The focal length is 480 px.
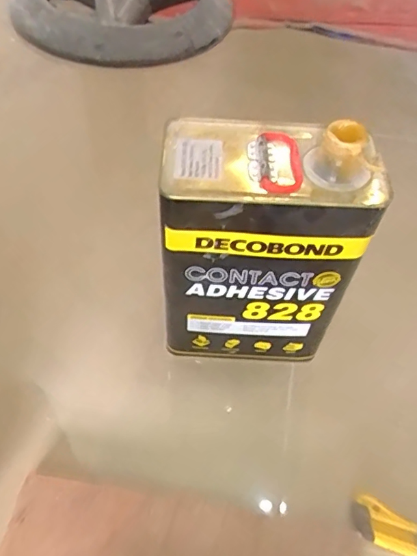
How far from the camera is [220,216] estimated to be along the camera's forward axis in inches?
13.46

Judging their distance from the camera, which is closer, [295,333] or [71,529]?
[71,529]

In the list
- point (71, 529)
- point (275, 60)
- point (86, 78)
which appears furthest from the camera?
point (275, 60)

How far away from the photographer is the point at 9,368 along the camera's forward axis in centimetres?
52.0

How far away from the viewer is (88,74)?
0.85 meters

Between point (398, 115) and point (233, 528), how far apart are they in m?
0.78

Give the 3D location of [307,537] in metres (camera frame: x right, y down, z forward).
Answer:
(0.085, 0.221, 0.412)

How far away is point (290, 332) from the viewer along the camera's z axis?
47.0 cm

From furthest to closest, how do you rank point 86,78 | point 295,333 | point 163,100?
point 86,78 > point 163,100 > point 295,333

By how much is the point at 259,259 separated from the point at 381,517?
0.858 ft

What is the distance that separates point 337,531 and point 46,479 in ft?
0.85

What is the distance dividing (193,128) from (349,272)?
0.564ft

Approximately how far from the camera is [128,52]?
823mm

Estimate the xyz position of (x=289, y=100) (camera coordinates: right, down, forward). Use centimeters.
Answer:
(18.6, -40.7, 110.1)

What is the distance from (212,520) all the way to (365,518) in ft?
0.45

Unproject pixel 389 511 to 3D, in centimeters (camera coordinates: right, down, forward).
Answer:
(16.4, 21.1, 43.5)

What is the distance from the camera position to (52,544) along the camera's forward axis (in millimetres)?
402

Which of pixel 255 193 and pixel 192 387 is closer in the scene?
pixel 255 193

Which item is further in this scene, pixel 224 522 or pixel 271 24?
pixel 271 24

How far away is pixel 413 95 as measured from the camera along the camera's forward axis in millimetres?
841

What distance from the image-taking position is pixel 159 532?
1.348 ft

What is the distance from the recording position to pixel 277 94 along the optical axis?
44.20 inches

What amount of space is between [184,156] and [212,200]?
51 millimetres
